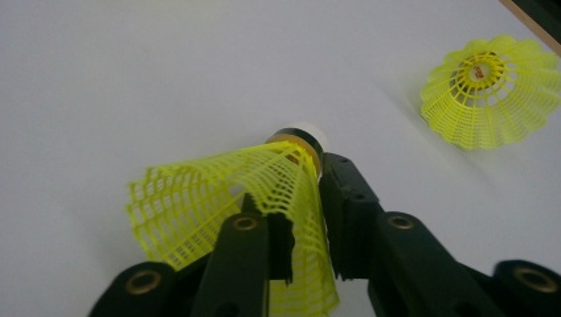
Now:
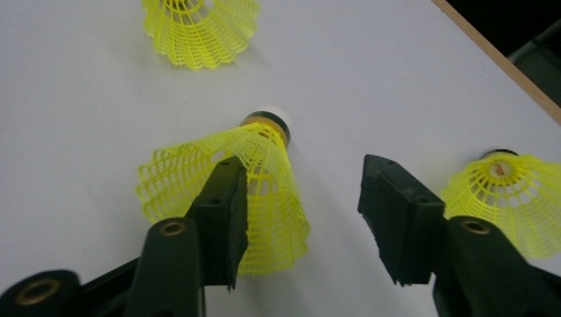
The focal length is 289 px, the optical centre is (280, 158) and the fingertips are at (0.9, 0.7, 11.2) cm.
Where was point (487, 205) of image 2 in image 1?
[466, 106]
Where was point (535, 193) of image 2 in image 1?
[511, 87]
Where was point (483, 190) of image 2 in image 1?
[463, 94]
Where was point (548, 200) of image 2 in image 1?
[523, 89]
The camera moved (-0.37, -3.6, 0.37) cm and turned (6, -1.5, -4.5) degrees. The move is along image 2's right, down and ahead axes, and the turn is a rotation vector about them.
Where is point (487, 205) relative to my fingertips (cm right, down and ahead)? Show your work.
In image 1: (466, 106)
Lens distortion: small
Without the rotation = (466, 106) rotated by (-6, 1.5, 4.5) degrees = (477, 151)
Disparity in y = 151 - 205 = -54 px
Pixels from centre = 151 - 158 = -7 px
Depth = (focal length × move down - pixels from centre × move ahead) / disparity = (289 × (-3.6) - (-7) × 0.37) / (-54) = (-1040.4 - (-2.59)) / (-54) = -1037.81 / (-54) = 19.2 cm
Right of the camera ≈ 13.9 cm
Down from the camera ≈ 3.2 cm
Offset = (right, down, depth) - fingertips = (13.9, 3.2, 19.2) - (0.9, 0.7, 11.2) = (13.0, 2.5, 8.0) cm
Would the fingertips close on that exact spot? no
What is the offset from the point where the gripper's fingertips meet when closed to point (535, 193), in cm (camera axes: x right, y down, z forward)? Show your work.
In image 1: (511, 87)
Lens distortion: small
Without the rotation = (511, 87) rotated by (-6, 1.5, 4.5) degrees = (523, 136)
Disparity in y = 136 - 193 = -57 px
Pixels from centre = 136 - 158 = -22 px
Depth = (focal length × move down - pixels from centre × move ahead) / disparity = (289 × (-3.6) - (-22) × 0.37) / (-57) = (-1040.4 - (-8.14)) / (-57) = -1032.26 / (-57) = 18.1 cm
Right of the camera ≈ 16.2 cm
Down from the camera ≈ 2.2 cm
Offset = (right, down, depth) - fingertips = (16.2, 2.2, 18.1) - (0.9, 0.7, 11.2) = (15.3, 1.5, 6.9) cm
Would the fingertips close on that exact spot? no
